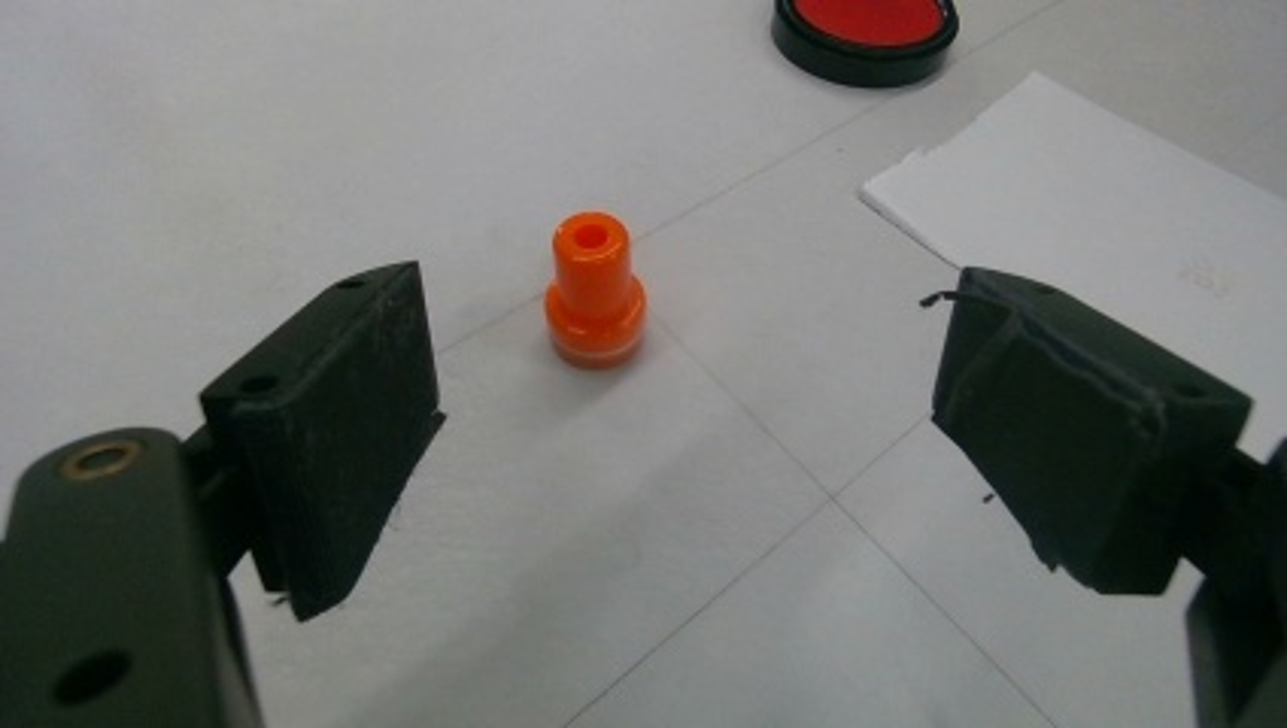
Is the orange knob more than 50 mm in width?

no

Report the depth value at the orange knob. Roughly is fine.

roughly 154 mm

